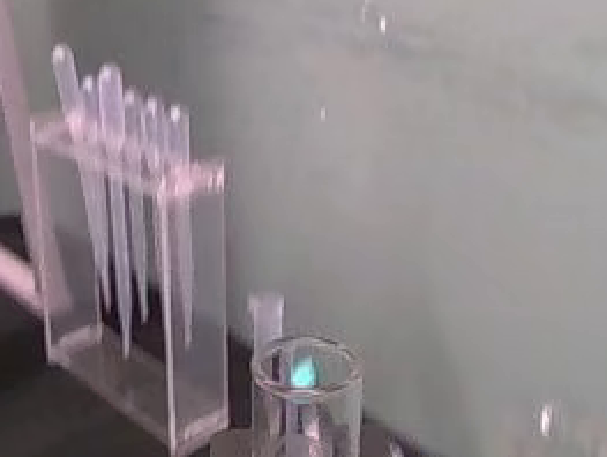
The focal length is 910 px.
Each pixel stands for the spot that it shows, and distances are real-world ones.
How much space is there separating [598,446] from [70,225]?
0.423 metres

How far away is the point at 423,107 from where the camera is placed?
0.885 m

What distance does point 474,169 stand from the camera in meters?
0.862

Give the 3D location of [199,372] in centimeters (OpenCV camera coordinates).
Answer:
(-6.8, 9.3, 60.0)

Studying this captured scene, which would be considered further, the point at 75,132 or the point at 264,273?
the point at 264,273

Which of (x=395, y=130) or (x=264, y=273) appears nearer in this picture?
(x=395, y=130)

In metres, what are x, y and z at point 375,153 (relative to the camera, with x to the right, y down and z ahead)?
(0.074, -0.079, 0.953)

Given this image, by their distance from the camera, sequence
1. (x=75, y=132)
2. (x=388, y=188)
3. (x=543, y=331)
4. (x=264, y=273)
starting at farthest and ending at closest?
(x=264, y=273), (x=388, y=188), (x=543, y=331), (x=75, y=132)

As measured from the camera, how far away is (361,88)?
0.940m

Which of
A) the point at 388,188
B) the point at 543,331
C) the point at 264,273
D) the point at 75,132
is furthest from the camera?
the point at 264,273

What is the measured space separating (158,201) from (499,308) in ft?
1.486

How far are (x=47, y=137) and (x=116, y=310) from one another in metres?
0.175

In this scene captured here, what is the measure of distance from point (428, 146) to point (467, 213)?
75 mm

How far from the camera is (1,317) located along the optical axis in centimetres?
75.2

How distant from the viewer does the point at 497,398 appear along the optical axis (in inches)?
36.40

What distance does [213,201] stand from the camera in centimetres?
56.4

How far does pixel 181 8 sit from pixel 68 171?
53.7 centimetres

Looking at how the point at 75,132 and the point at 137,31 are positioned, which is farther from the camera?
the point at 137,31

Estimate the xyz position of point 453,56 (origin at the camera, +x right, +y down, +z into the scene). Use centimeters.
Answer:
(13.8, -16.0, 84.2)

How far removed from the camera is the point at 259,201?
112.3 cm

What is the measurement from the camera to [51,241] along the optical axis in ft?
2.204

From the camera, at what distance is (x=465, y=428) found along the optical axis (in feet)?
3.182

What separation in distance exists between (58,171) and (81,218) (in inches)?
1.74
